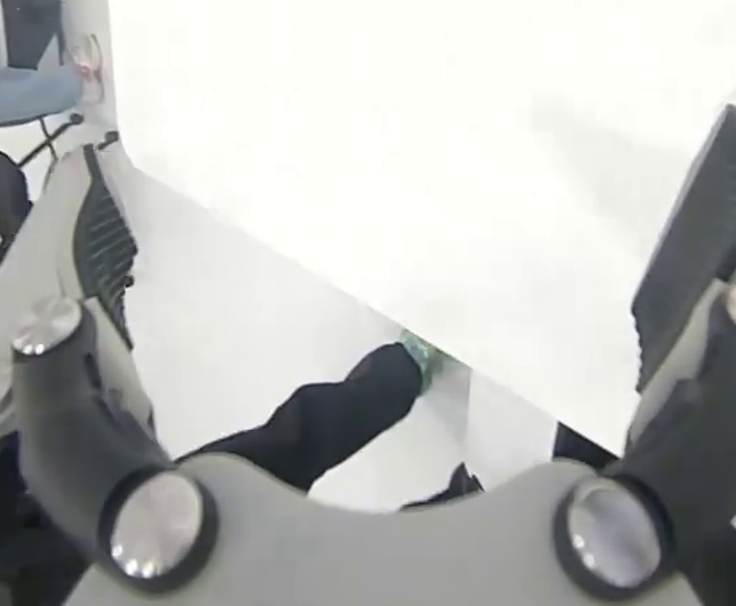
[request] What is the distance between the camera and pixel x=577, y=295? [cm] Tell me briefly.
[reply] The distance between the lens and pixel x=577, y=295 is 26.4 cm.
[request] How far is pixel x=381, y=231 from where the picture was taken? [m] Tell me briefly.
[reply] Relative to the camera, pixel x=381, y=231 sits at a depth of 0.348 m.
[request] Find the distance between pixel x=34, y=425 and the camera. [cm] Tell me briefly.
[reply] The estimated depth of pixel x=34, y=425 from the camera is 7.8 cm.
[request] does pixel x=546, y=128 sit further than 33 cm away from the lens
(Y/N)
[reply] N
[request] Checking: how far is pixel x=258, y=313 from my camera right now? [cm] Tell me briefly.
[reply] Measured from the camera, pixel x=258, y=313 is 204.4 cm away.
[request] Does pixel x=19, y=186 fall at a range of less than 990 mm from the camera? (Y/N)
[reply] N
